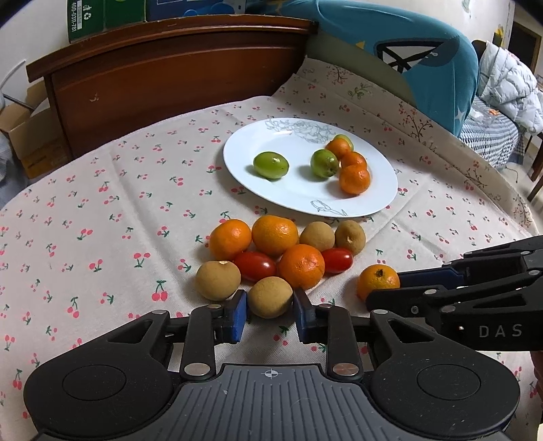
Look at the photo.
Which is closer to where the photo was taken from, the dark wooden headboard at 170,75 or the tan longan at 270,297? The tan longan.
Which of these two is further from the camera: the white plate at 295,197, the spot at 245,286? The white plate at 295,197.
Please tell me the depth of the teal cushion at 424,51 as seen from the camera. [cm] 23.0 centimetres.
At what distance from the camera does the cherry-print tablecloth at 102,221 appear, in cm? 20.2 centimetres.
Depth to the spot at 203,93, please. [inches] 14.5 inches.
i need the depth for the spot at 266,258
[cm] 17.7 centimetres.
